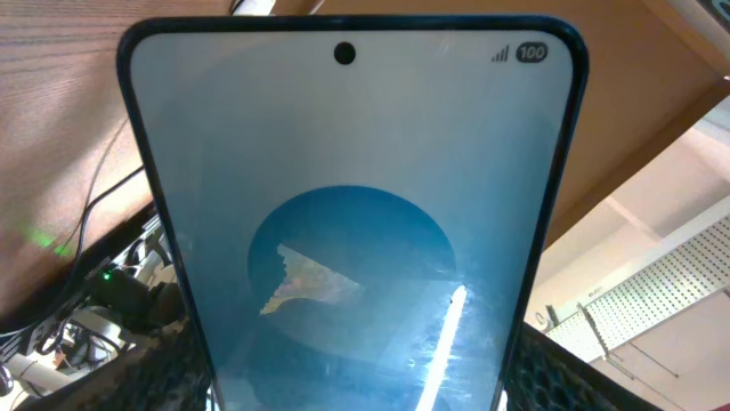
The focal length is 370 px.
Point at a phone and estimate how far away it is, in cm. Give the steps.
Position in the image: (354, 138)
Endpoints: (160, 213), (550, 213)
Size in the image = 550 - 160 = 390 px
Physical size ≈ 7.7 cm
Depth = focal length · physical size / size in the image = 370 · 7.7 / 390 = 7.3 cm
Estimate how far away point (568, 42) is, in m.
0.06
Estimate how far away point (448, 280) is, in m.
0.08
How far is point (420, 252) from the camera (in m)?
0.08
